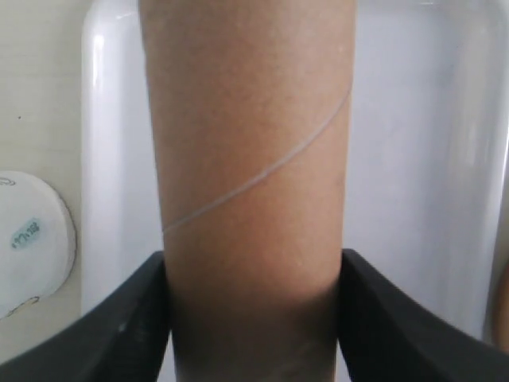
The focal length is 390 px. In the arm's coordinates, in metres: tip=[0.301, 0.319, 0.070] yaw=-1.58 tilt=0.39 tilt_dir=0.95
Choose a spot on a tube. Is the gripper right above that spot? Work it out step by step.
Tube: pixel (250, 159)
Where the gripper would land: (251, 279)
Offset right in the picture ≈ 0.010 m
Offset up in the picture ≈ 0.040 m
Picture right, in the arm's axes = (cos(yaw), sin(yaw)) = (cos(-1.58), sin(-1.58)) = (-0.009, -1.000)
Picture up, in the arm's axes = (-sin(yaw), cos(yaw)) = (1.000, -0.009)
Move = offset right × picture right + offset up × picture up = 0.010 × (-0.009, -1.000) + 0.040 × (1.000, -0.009) = (0.040, -0.010) m
Target = tip + move = (0.301, 0.319) + (0.040, -0.010) = (0.341, 0.309) m
Distance to move = √(0.040² + (-0.010)²) = 0.041 m
Lined up (within 0.02 m)? 0.041 ≥ 0.02, so no
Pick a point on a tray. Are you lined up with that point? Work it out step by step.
Tray: pixel (406, 159)
Where the gripper would land: (251, 279)
Offset right in the picture ≈ 0.046 m
Offset up in the picture ≈ 0.032 m
Picture right, in the arm's axes = (cos(yaw), sin(yaw)) = (cos(-1.58), sin(-1.58)) = (-0.009, -1.000)
Picture up, in the arm's axes = (-sin(yaw), cos(yaw)) = (1.000, -0.009)
Move = offset right × picture right + offset up × picture up = 0.046 × (-0.009, -1.000) + 0.032 × (1.000, -0.009) = (0.032, -0.046) m
Target = tip + move = (0.301, 0.319) + (0.032, -0.046) = (0.333, 0.273) m
Distance to move = √(0.032² + (-0.046)²) = 0.056 m
Lined up (within 0.02 m)? 0.056 ≥ 0.02, so no
